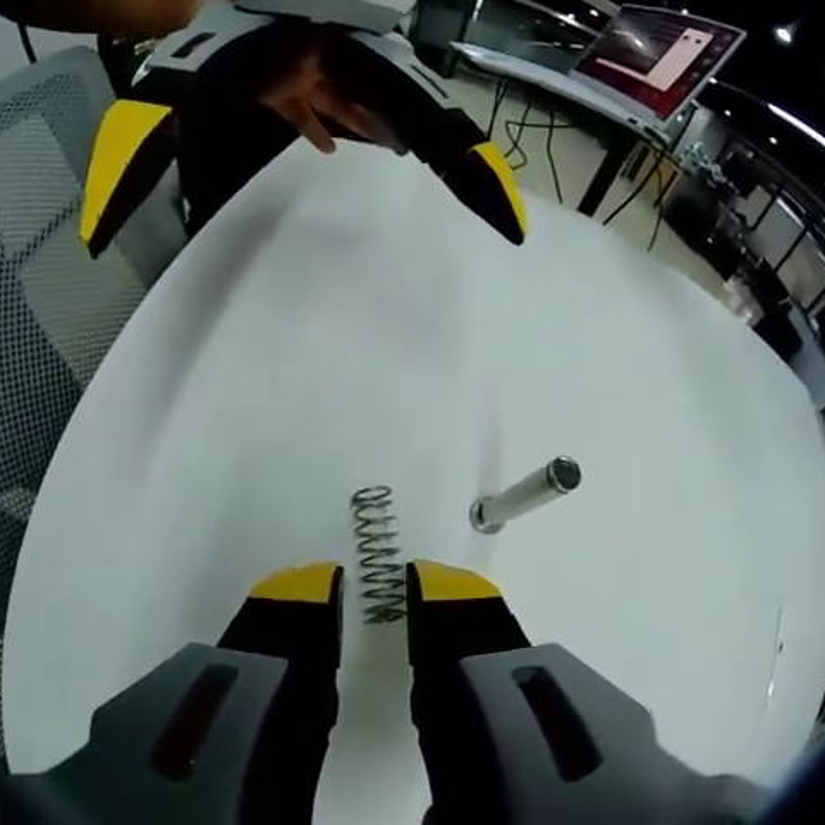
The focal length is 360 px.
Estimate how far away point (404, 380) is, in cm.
17.2
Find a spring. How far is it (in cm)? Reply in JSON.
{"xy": [373, 526], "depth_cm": 13.5}
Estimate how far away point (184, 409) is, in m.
0.148
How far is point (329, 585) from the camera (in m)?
0.095
